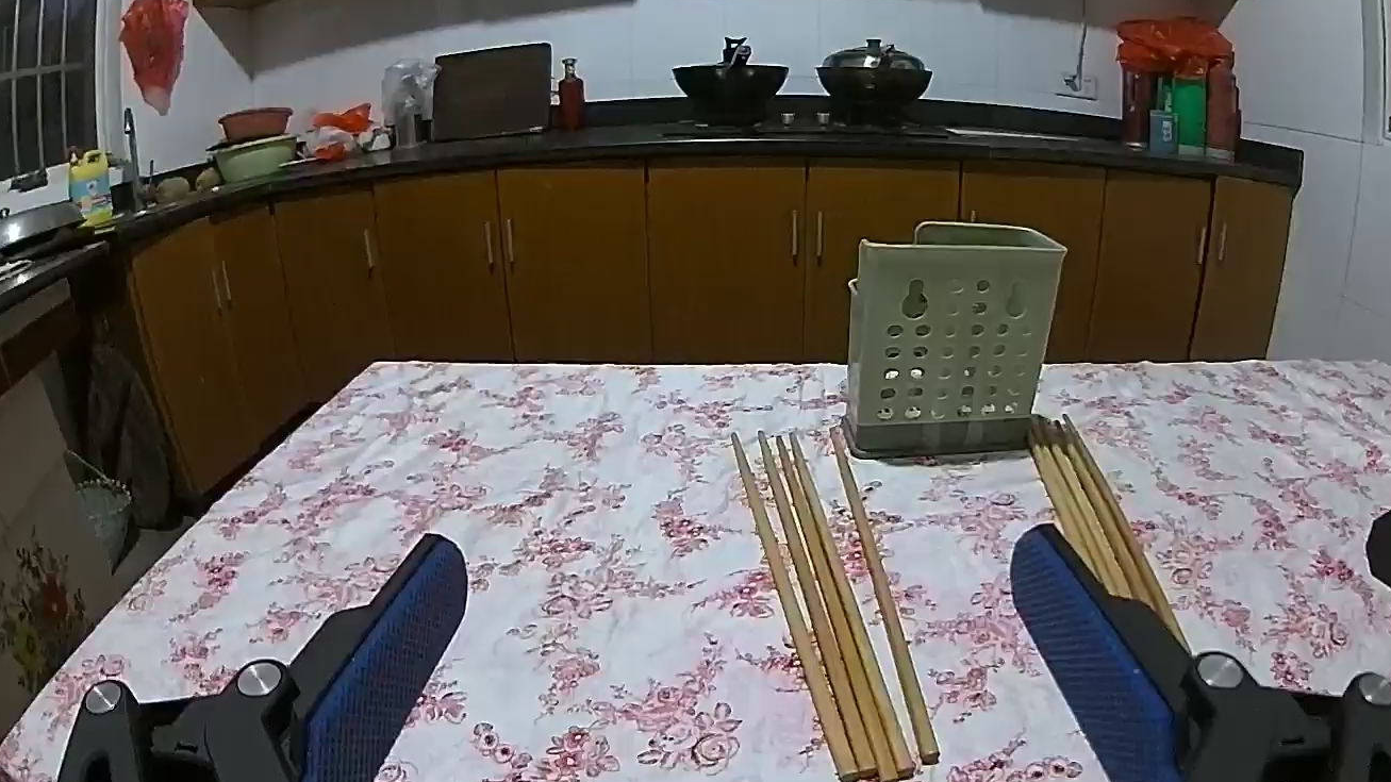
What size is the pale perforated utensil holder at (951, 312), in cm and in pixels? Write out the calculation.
Actual size ~ 15.4 cm
Edges: (950, 453), (959, 224)
Size in the image = sqrt((959 - 950)**2 + (453 - 224)**2) = 229 px
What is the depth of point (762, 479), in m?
0.397
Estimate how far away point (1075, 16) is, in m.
1.806
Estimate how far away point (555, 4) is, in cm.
184.5
